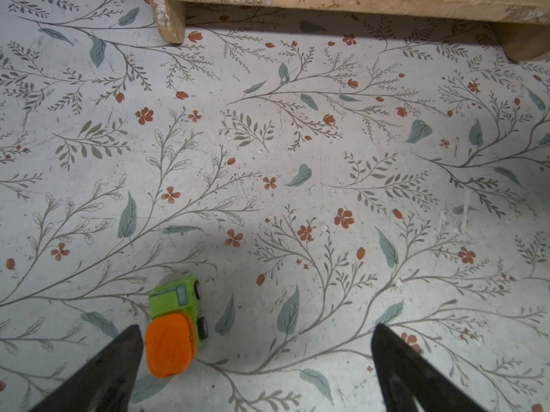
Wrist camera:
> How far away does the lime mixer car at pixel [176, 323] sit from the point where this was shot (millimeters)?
128
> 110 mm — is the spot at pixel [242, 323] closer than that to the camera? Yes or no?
No
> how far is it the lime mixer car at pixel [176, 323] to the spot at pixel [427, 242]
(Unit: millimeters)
200
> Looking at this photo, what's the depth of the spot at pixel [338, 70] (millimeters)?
253
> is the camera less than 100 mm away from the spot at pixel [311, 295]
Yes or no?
No
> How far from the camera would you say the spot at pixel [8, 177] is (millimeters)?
169
